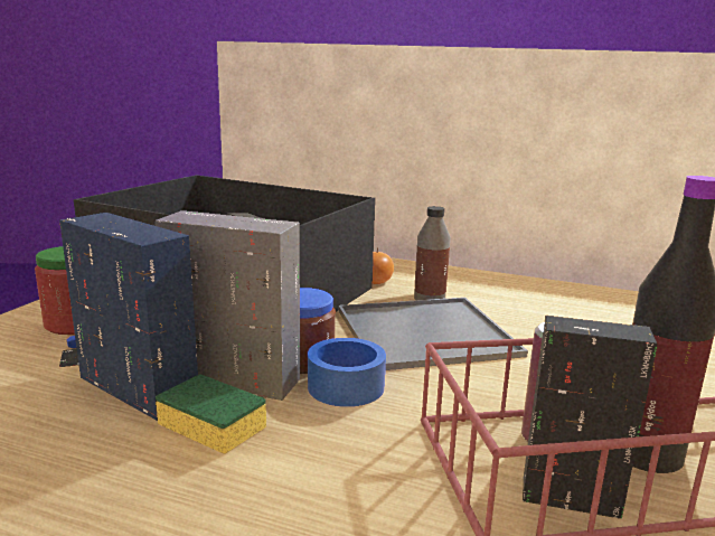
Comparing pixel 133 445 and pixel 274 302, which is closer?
pixel 133 445

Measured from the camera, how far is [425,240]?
1082 millimetres

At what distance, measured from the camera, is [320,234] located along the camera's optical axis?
972mm

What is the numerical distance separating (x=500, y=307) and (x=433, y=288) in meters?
0.123

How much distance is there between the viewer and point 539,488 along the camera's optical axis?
59.2 centimetres

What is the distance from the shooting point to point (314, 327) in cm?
82.3

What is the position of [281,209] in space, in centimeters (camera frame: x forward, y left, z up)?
(122.2, 14.5, 11.1)

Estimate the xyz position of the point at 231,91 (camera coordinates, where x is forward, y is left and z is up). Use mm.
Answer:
(1503, 294, 412)

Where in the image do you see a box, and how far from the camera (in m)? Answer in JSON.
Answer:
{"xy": [588, 406], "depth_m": 0.557}

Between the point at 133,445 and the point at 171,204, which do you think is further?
the point at 171,204

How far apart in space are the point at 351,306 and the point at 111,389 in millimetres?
420

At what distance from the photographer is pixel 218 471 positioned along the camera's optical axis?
2.087ft

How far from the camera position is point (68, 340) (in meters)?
0.896

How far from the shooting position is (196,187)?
1.297 meters

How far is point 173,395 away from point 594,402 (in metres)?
0.442

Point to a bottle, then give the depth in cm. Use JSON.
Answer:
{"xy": [679, 325], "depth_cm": 60.2}

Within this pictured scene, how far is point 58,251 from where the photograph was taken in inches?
37.47

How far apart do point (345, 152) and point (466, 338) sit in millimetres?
632

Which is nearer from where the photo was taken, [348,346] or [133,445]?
[133,445]
